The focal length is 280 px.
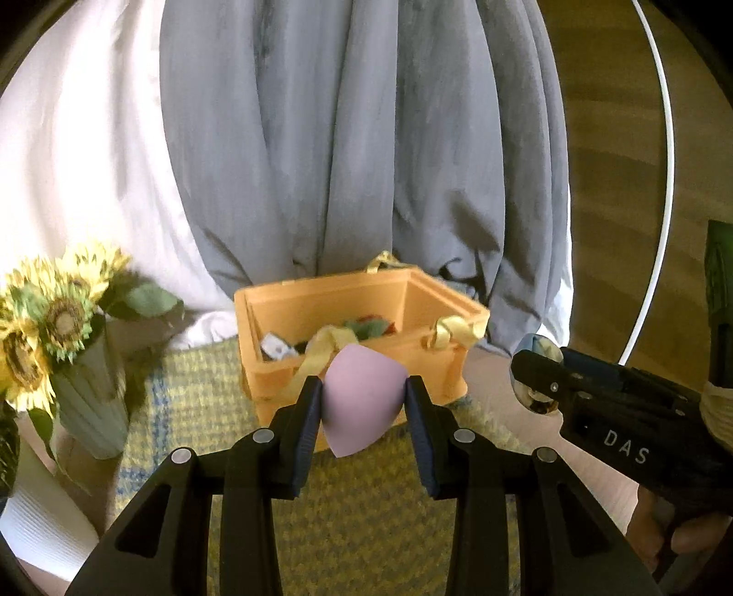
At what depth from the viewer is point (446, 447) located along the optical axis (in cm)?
7.1

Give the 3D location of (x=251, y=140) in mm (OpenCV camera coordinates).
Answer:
(-139, -213, 285)

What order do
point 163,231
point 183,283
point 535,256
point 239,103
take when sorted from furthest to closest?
1. point 535,256
2. point 183,283
3. point 163,231
4. point 239,103

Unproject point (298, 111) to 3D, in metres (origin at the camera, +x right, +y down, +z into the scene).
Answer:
(-0.086, -0.265, 0.301)

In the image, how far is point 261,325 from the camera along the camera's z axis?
0.39 m

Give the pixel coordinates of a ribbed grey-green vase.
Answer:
[92,403]

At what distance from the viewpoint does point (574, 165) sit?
0.39 meters

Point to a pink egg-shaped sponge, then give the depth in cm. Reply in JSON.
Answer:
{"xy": [361, 400], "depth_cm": 10.9}

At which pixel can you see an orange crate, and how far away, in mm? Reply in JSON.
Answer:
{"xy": [437, 374], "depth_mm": 346}

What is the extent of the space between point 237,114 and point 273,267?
23.1 cm

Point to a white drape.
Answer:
[79, 173]

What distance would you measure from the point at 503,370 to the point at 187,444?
515mm

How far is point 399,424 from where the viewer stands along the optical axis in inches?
13.49

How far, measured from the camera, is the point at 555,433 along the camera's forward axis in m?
0.32

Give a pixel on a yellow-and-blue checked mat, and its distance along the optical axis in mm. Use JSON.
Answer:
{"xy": [192, 413], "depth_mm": 324}

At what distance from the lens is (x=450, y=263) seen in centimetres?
54.5

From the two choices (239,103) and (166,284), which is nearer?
(239,103)

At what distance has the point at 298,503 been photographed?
237 mm

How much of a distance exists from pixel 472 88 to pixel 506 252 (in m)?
0.30

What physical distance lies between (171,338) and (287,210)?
310mm

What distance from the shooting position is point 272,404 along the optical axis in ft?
0.80

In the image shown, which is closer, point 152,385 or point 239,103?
point 239,103
